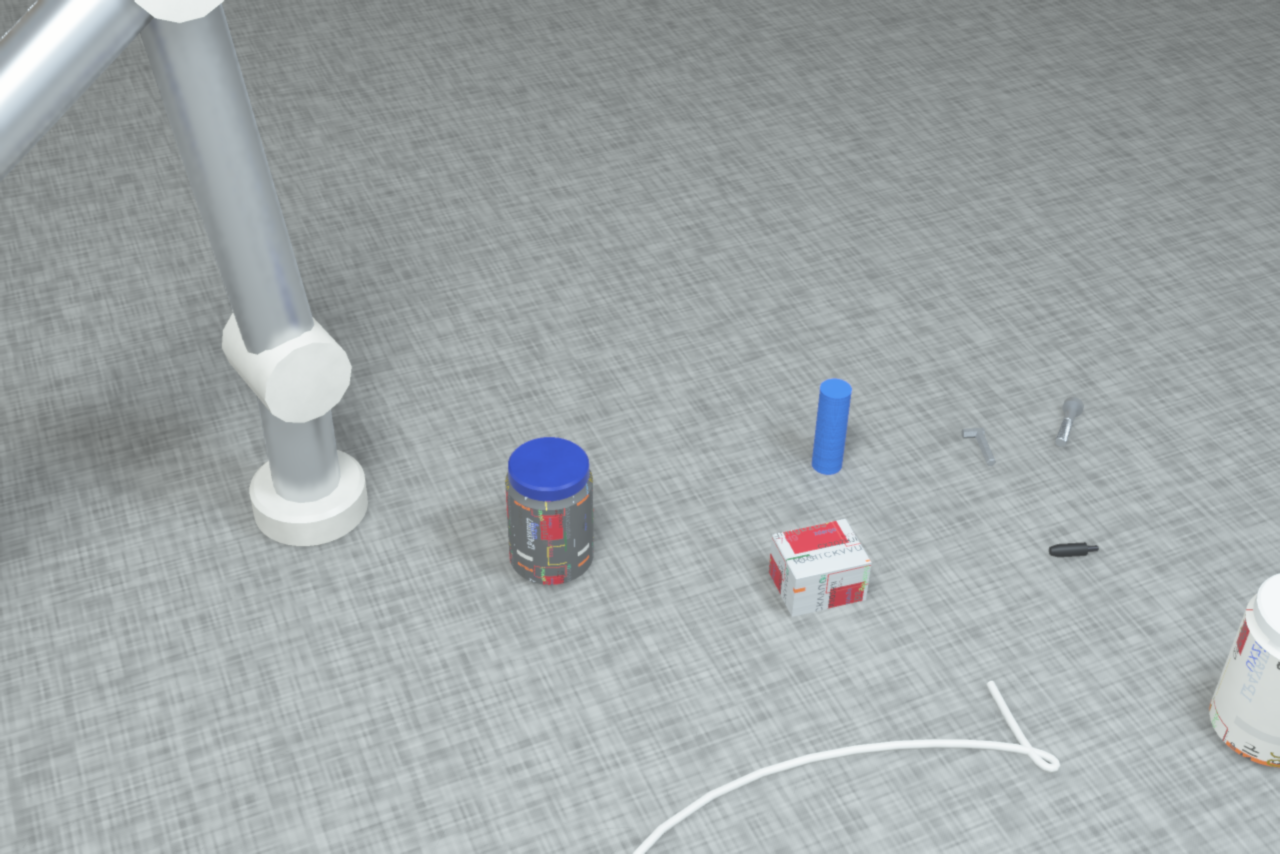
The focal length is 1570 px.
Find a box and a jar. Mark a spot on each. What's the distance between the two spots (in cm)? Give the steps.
Box: pixel (819, 567), depth ≈ 127.0 cm
Jar: pixel (550, 510), depth ≈ 125.3 cm
Offset in the image plane ≈ 22.2 cm
Depth offset = 127.0 − 125.3 = 1.7 cm
Straight-line distance = √(offset in the image plane² + depth offset²) = √(22.2² + 1.7²) = 22.3 cm
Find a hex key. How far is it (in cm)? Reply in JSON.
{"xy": [981, 442], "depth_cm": 145.2}
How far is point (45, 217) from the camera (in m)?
1.735
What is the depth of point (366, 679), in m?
1.234
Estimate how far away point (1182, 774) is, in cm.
117.3
